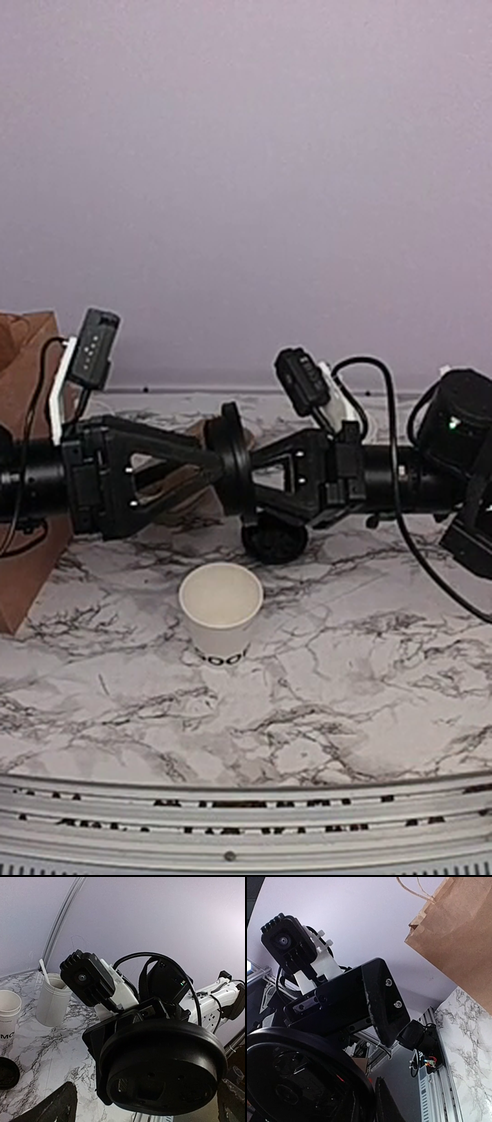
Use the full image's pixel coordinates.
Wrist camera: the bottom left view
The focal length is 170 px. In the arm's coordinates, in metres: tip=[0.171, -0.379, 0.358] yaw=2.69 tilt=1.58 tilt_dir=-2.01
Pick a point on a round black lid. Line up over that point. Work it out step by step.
Round black lid: at (2, 1073)
Going straight down, the gripper lands at: (146, 1092)
Offset right in the picture: about -0.205 m
Offset up in the picture: about 0.134 m
Picture right, in the arm's axes = (cos(yaw), sin(yaw)) = (cos(2.69), sin(2.69)) = (-0.900, 0.436)
Picture up, in the arm's axes = (-sin(yaw), cos(yaw)) = (-0.436, -0.900)
Move = offset right * picture right + offset up * picture up = -0.205 * (-0.900, 0.436) + 0.134 * (-0.436, -0.900) = (0.126, -0.210) m
Goal = tip + move = (0.171, -0.379) + (0.126, -0.210) = (0.297, -0.589) m
Length of the move = sqrt(0.126^2 + (-0.210)^2) = 0.245 m
Lined up before the move (within 0.02 m)? 0.245 >= 0.02, so no
